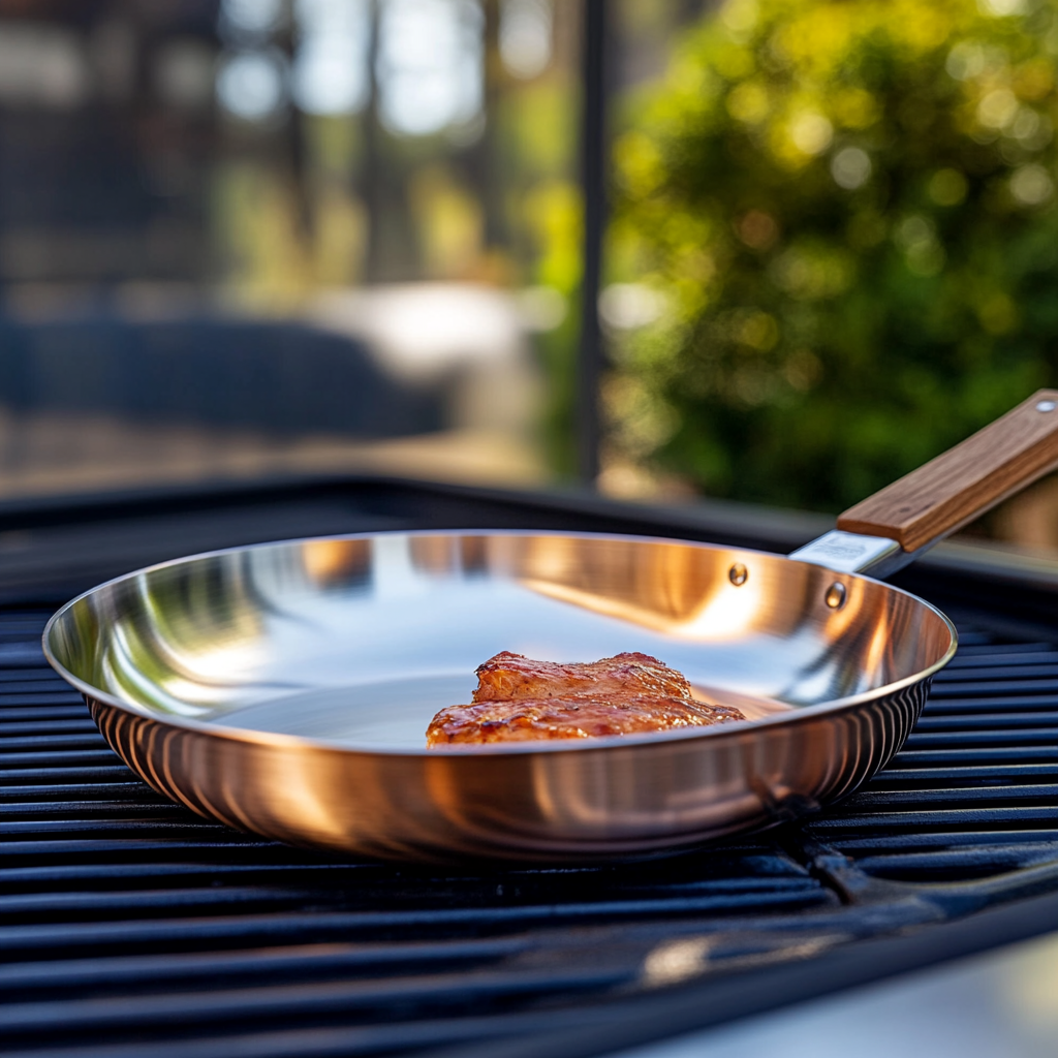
est. distance the browned steak crust near [572, 702] to the pan handle ferrule near [854, 554] = 0.147 meters
far object the browned steak crust near [572, 702] vs the pan handle ferrule = the pan handle ferrule
range the point at [373, 681] to the point at [928, 780] = 0.207 meters
proximity winner the point at [375, 873] vs the point at [373, 681] = the point at [375, 873]
estimated depth of the point at [928, 780] = 0.607 meters
